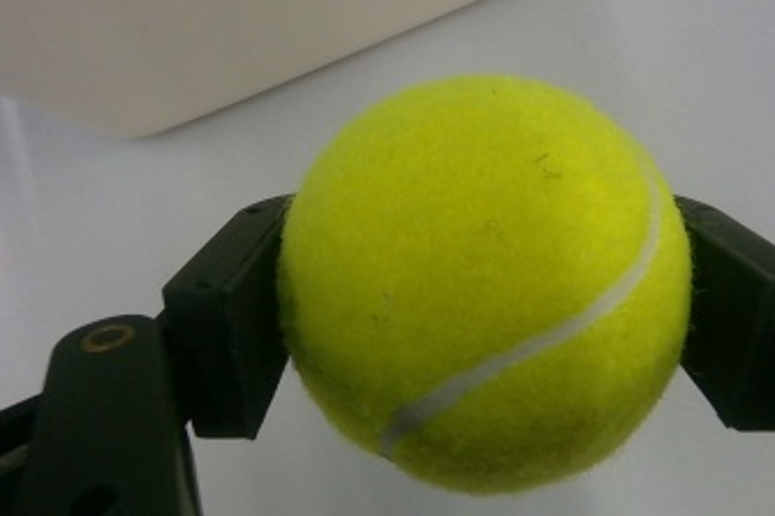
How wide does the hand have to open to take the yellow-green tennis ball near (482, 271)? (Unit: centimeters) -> 6.4 cm
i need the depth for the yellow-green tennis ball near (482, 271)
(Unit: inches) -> 2.6 in
